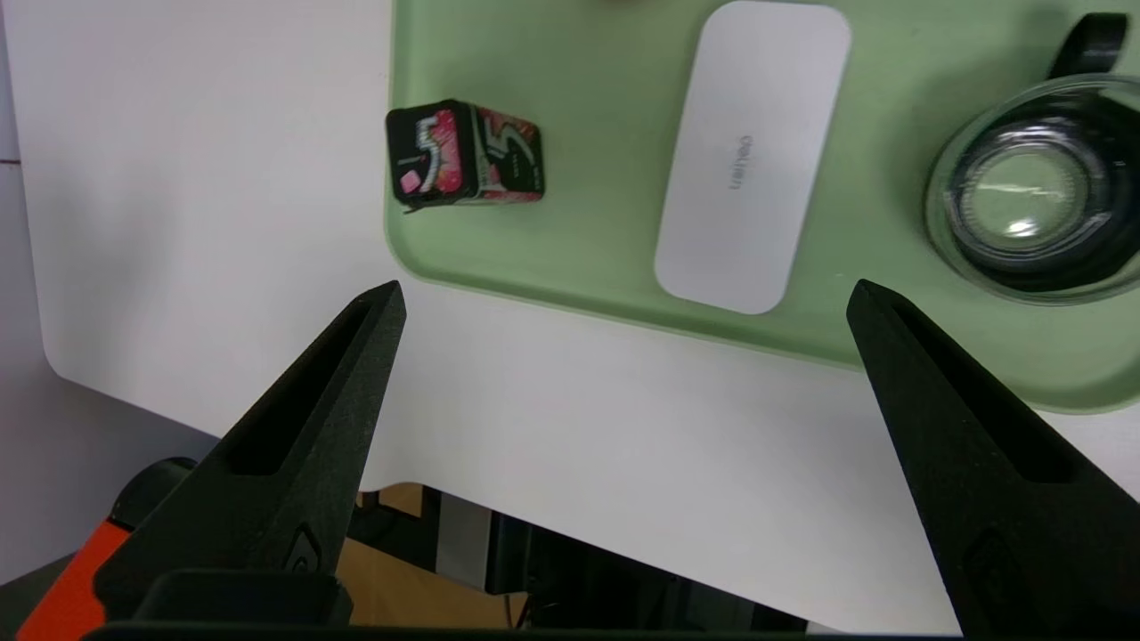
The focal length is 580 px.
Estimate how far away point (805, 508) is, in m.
0.293
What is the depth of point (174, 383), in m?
0.482
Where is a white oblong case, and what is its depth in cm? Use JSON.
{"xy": [753, 152], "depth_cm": 24.3}
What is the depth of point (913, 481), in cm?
9.3
